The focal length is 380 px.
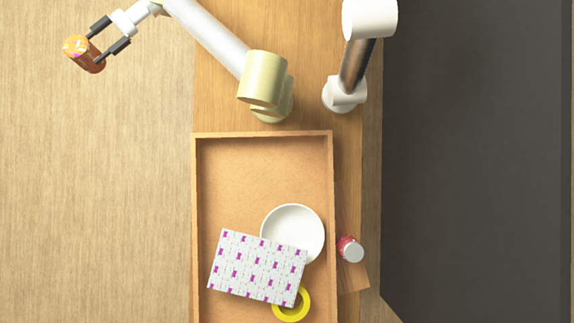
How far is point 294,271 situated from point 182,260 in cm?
87.9

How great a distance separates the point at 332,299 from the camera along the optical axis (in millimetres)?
1080

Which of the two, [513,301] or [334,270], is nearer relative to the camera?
[513,301]

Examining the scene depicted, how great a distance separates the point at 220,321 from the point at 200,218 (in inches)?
12.31

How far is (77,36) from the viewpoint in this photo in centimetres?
98.6

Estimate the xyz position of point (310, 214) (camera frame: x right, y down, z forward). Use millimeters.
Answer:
(68, 153, 1119)

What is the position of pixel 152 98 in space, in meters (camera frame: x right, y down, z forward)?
(-0.627, -0.293, 1.777)

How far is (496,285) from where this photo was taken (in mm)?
901

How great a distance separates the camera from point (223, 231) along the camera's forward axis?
41.43 inches

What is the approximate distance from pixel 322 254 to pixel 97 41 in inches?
56.64

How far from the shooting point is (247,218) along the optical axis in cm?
114.3

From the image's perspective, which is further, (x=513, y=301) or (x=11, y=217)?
(x=11, y=217)

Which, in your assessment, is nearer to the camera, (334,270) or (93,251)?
(334,270)

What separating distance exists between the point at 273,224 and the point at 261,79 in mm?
485

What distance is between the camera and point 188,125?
1.783 m

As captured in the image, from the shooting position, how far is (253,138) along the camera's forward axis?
1133 millimetres

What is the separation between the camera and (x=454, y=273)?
3.603 feet
